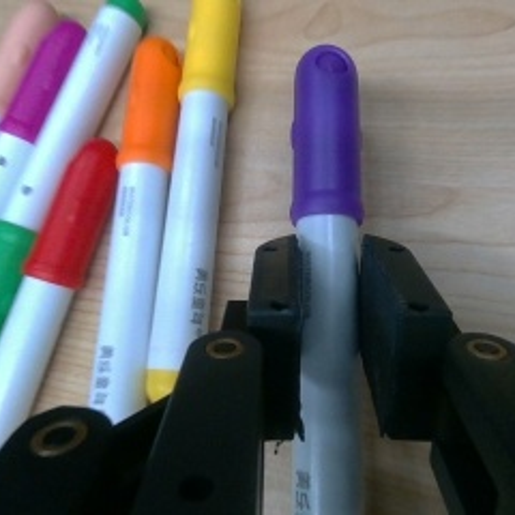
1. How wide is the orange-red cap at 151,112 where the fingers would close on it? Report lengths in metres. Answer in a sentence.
A grasp on the orange-red cap at 151,112 requires a jaw opening of about 0.016 metres.
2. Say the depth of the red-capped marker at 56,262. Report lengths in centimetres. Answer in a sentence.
The z-distance from the camera to the red-capped marker at 56,262 is 13.4 centimetres.
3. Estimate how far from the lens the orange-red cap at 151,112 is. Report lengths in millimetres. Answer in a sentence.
The orange-red cap at 151,112 appears at a camera distance of 140 millimetres.
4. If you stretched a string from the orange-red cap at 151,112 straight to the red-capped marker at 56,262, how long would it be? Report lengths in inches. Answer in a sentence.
The distance of the orange-red cap at 151,112 from the red-capped marker at 56,262 is about 2.1 inches.
